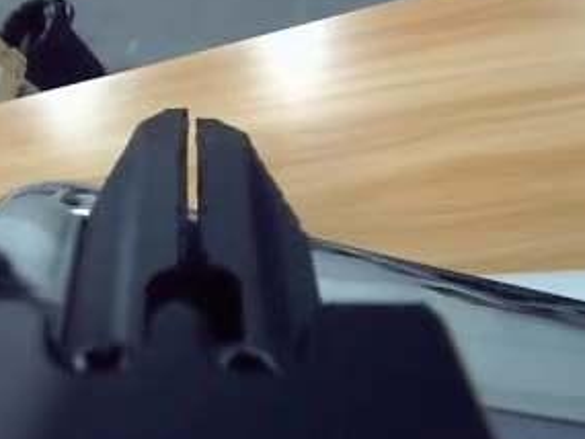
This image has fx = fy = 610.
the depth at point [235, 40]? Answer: Maybe 65.3 in.
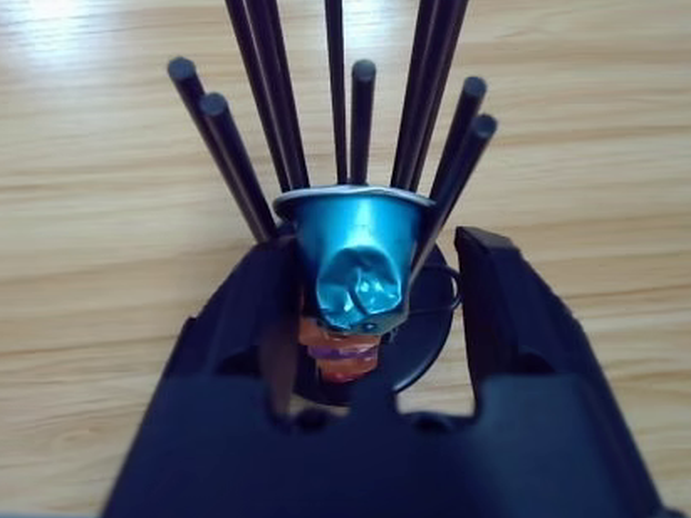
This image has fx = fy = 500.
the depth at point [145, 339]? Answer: Maybe 10.0 in.
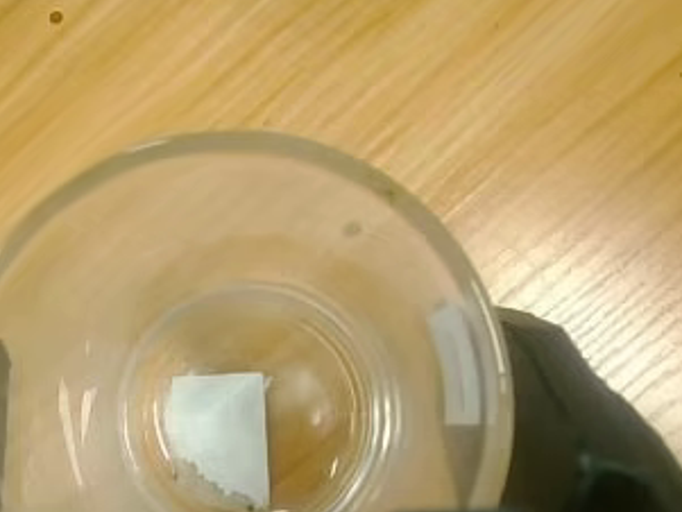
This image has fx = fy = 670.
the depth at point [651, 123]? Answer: Maybe 7.4 in.
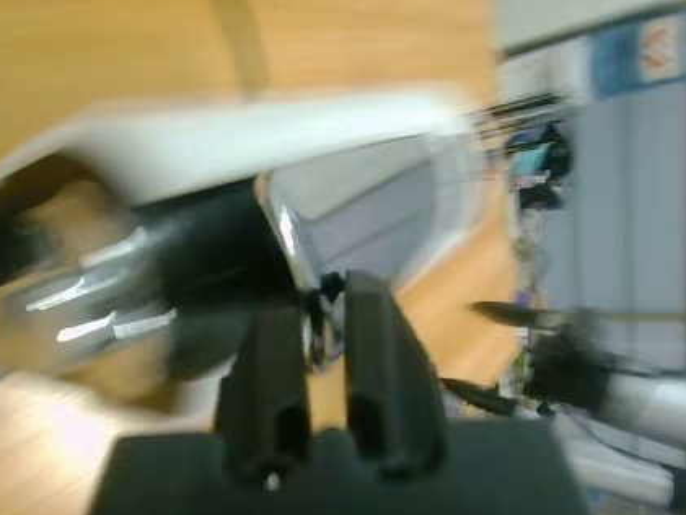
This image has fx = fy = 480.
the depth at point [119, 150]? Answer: Maybe 5.3 in.
